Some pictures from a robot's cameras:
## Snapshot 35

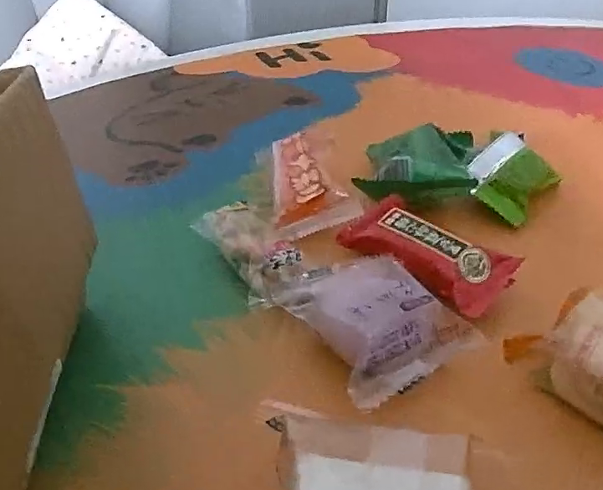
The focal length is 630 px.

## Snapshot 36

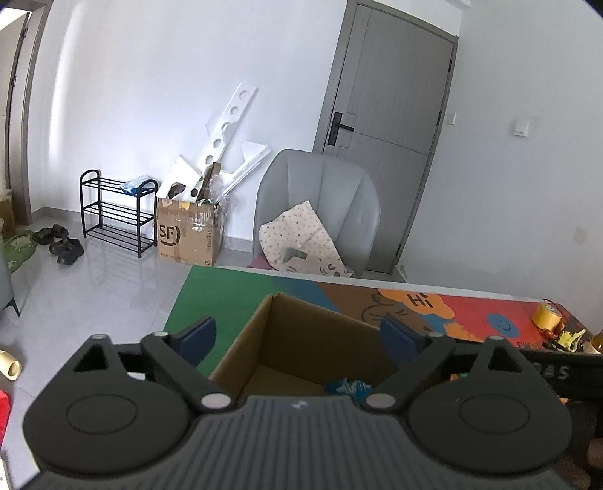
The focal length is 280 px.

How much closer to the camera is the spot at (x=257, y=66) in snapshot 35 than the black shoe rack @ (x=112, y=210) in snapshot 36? 137.5 cm.
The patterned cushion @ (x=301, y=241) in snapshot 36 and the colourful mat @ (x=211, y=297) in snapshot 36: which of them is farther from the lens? The patterned cushion.
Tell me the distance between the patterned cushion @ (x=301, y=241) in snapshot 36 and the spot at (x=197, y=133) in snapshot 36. 121.8 cm.
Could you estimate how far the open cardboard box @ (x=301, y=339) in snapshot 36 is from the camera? 27.3 cm.
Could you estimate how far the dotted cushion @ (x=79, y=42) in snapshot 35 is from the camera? 91.3 cm.
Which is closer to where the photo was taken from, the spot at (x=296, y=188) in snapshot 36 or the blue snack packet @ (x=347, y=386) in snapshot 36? The blue snack packet @ (x=347, y=386) in snapshot 36.
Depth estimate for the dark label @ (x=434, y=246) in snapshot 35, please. 23.7 cm.
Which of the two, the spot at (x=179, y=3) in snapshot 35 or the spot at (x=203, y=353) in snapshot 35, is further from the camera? The spot at (x=179, y=3) in snapshot 35.
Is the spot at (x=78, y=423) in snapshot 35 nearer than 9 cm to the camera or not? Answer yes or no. No.
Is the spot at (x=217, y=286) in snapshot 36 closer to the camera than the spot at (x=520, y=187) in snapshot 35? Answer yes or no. No.
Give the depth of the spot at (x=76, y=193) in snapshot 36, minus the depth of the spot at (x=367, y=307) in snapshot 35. 155.6 cm.
